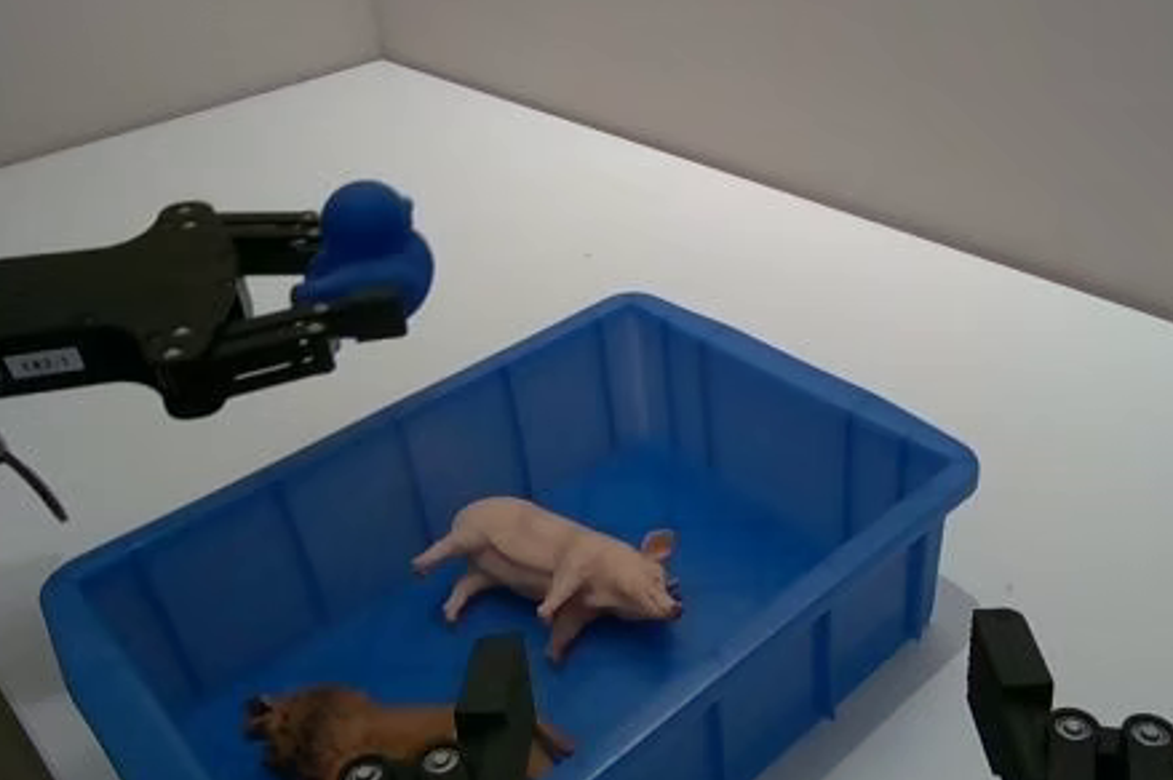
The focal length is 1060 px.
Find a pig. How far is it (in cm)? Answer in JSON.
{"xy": [583, 575], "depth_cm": 36.4}
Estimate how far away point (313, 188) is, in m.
0.740
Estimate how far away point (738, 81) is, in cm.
69.1
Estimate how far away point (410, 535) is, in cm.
39.5
